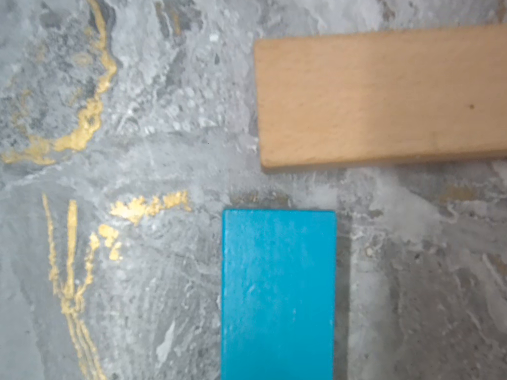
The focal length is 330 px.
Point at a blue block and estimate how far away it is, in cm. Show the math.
Position in the image: (278, 281)
Opposite edges: (221, 370), (332, 372)
Span in the image = √((332 - 221)² + (372 - 370)²) = 111 px
Physical span ≈ 2.9 cm
Depth = focal length × physical span / span in the image = 330 × 2.9 / 111 = 8.6 cm
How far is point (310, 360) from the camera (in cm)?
8.5
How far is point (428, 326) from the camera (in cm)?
10.1
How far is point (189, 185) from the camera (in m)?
0.097
